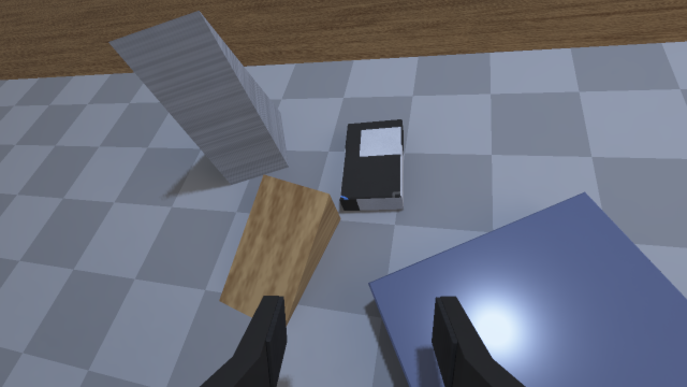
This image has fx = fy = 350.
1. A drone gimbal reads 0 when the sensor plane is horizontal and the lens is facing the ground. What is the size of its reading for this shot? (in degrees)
35°.
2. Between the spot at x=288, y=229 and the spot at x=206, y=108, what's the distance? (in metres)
0.083 meters.
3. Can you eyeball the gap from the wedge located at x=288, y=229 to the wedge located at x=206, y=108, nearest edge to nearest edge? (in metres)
0.026 meters.
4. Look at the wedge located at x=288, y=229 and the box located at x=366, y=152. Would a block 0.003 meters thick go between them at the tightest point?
Yes.
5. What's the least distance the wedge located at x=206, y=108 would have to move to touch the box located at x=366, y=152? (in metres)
0.045 meters.
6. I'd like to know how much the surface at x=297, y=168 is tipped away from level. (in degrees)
0°.
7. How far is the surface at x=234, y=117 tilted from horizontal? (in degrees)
90°.
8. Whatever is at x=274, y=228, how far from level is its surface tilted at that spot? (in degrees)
22°.
